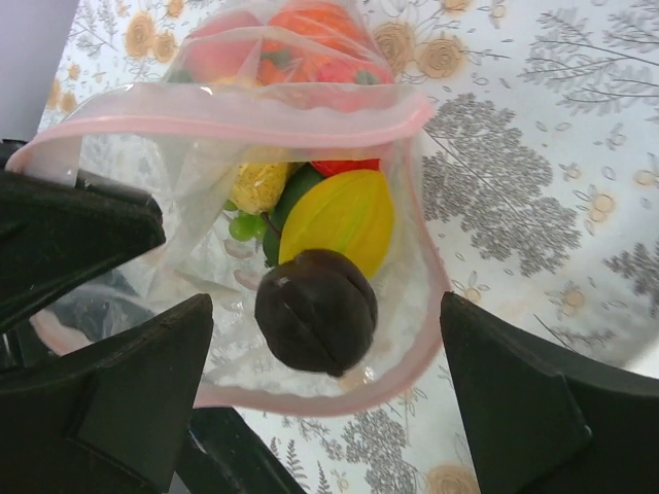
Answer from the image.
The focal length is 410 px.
Toward the bag at (222, 112), the yellow fruit at (346, 215) must move in the image in this vertical direction: up.
Horizontal side of the yellow fruit at (346, 215) where the fingertips appear: left
In the image, the yellow fruit at (346, 215) is, relative to the bag at (222, 112), on the right.
Pushing the yellow fruit at (346, 215) to the bag at (222, 112) moves it, in depth from the camera, closer
